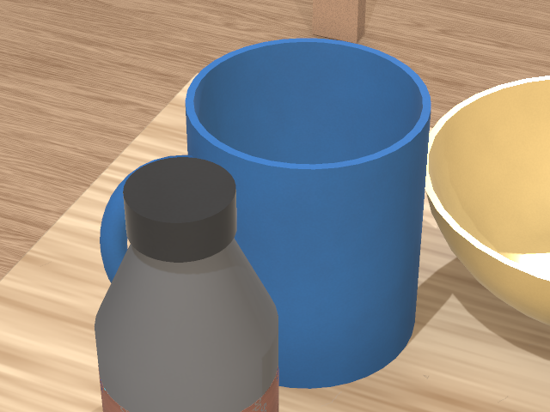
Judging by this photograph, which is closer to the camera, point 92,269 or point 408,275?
point 408,275

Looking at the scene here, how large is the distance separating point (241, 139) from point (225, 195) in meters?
0.186

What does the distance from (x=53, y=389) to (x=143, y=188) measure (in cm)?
18.0

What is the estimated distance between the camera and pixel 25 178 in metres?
2.138

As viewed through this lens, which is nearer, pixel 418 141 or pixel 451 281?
pixel 418 141

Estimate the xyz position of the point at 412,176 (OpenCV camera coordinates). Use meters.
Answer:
(0.049, -0.010, 0.493)

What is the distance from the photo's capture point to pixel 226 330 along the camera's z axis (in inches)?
14.85

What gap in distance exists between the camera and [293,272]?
494 millimetres

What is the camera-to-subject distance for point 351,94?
1.789 feet

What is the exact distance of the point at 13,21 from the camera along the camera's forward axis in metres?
2.535

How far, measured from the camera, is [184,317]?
373 mm

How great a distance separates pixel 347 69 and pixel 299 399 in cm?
12.8

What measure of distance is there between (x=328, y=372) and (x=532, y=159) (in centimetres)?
15.2

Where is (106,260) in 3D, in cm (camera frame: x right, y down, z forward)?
(-6.1, 2.0, 50.6)

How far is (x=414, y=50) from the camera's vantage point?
8.028 ft

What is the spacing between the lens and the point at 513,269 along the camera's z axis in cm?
50.3

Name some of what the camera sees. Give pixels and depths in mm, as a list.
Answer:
- bottle (186,301): 372 mm

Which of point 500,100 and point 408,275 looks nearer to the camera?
point 408,275
